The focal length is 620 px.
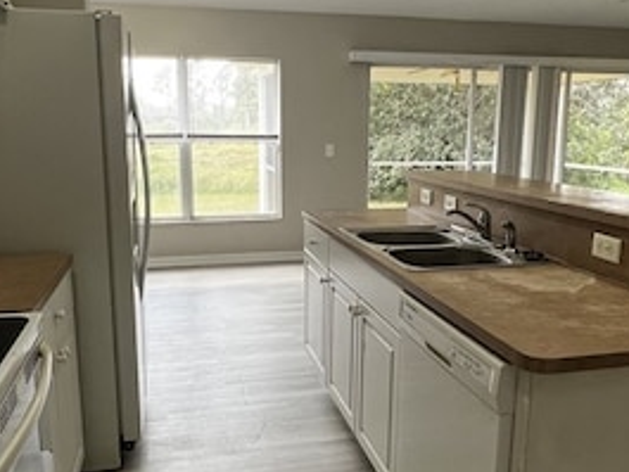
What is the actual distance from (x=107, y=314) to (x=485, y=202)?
5.46ft

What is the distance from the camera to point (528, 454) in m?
1.31

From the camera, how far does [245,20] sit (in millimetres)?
5774

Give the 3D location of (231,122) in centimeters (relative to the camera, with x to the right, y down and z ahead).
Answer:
(-79, -108, 594)

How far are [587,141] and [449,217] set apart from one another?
4.87 metres

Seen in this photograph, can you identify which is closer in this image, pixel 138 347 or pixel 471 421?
pixel 471 421

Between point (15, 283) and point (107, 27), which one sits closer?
point (15, 283)

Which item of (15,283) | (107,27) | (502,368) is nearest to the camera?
(502,368)

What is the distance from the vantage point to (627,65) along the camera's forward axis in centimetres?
685

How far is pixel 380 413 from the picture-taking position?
2159 mm

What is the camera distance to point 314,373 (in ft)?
11.1

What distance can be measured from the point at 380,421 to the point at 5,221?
155cm

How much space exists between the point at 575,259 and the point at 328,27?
4.48 metres

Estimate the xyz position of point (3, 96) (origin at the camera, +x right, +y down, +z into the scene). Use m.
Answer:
(-1.11, -0.49, 2.22)

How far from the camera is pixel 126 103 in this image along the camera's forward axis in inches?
91.8

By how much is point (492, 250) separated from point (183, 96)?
13.4 feet

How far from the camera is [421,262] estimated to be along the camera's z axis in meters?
2.40

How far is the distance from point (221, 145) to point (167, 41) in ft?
3.44

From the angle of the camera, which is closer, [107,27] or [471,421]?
[471,421]

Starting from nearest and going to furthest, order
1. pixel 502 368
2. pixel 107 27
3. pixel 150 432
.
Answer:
pixel 502 368 → pixel 107 27 → pixel 150 432

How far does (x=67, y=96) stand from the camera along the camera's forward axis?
7.38 ft

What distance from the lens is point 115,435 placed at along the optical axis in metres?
2.47

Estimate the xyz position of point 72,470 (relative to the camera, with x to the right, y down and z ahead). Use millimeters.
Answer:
(-854, 835, 2168)
